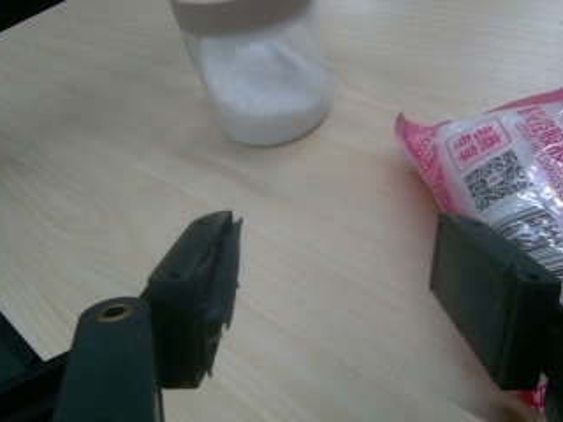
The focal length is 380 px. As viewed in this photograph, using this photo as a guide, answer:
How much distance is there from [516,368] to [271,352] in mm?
108

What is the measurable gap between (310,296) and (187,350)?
109 mm

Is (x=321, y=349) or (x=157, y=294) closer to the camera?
(x=157, y=294)

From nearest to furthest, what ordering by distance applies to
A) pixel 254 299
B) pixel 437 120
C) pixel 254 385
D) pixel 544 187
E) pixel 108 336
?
pixel 108 336
pixel 544 187
pixel 254 385
pixel 254 299
pixel 437 120

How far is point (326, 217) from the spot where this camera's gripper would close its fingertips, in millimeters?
90

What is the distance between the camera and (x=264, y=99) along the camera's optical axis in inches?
8.65

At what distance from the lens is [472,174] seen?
0.15 m

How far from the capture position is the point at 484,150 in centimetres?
15.4

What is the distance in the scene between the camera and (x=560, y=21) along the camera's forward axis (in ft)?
0.92

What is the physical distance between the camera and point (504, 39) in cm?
27.8

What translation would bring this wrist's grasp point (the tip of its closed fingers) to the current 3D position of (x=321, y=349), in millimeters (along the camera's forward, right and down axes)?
(45, 3, 49)

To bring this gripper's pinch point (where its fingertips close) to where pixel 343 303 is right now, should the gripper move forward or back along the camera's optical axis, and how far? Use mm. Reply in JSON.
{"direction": "forward", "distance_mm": 57}

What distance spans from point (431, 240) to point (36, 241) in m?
0.22

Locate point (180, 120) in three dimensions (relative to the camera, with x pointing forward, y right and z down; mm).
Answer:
(285, -74, -67)

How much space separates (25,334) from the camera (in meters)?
0.19

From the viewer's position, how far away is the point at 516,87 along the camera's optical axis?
24.2 centimetres

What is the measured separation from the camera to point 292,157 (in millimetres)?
236

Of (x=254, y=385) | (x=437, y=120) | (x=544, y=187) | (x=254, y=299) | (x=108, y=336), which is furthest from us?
(x=437, y=120)

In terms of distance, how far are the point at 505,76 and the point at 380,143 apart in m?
0.11

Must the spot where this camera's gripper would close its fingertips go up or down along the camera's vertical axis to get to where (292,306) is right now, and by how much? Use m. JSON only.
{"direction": "down", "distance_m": 0.035}

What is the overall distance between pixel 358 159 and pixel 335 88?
0.255 ft

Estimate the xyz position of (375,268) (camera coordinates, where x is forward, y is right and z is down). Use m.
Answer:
(0.176, 0.044, 0.027)

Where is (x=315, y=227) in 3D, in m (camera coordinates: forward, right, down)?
(0.198, 0.018, 0.009)

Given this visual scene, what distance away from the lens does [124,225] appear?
0.23 m

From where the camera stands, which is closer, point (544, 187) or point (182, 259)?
point (182, 259)

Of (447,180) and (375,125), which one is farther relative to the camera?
(375,125)
